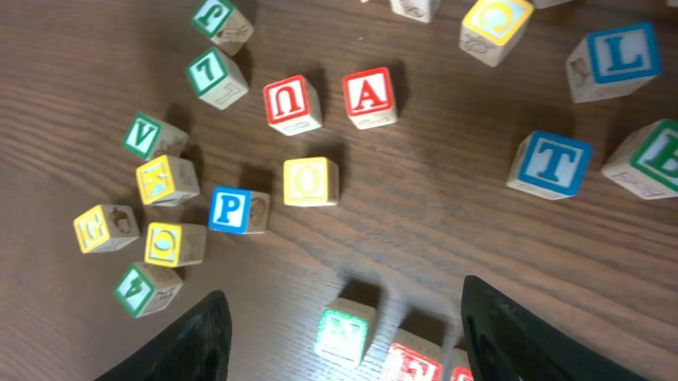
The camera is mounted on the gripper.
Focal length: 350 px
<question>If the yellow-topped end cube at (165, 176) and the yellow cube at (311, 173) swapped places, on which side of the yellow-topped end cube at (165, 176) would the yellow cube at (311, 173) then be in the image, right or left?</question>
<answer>left</answer>
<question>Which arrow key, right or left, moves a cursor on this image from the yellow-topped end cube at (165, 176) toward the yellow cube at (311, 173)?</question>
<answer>right</answer>
